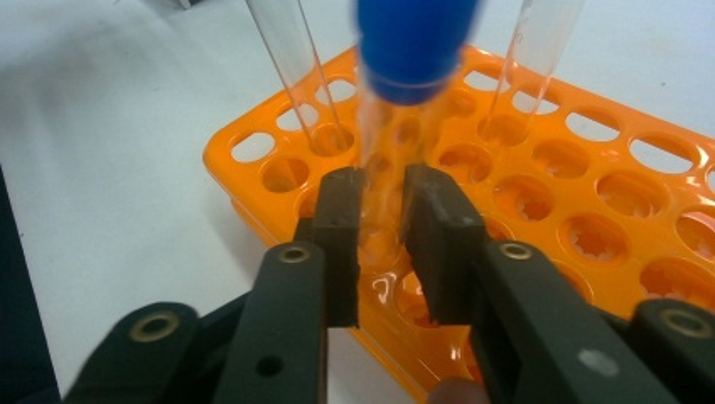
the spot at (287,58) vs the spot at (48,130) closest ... the spot at (287,58)
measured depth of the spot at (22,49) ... 12.7 in
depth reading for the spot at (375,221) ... 3.5 in
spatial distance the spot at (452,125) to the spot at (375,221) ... 2.7 in
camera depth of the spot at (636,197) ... 4.5 in
